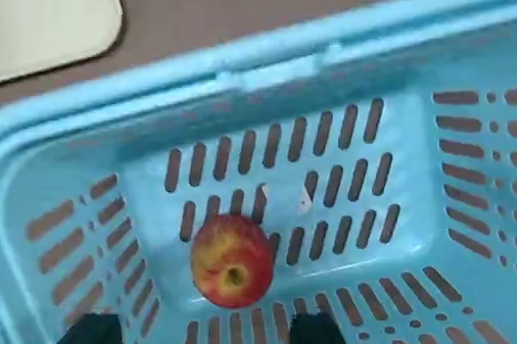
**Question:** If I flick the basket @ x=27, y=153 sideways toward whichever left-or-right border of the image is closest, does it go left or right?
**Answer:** left

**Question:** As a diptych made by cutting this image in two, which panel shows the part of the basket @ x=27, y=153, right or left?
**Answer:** left

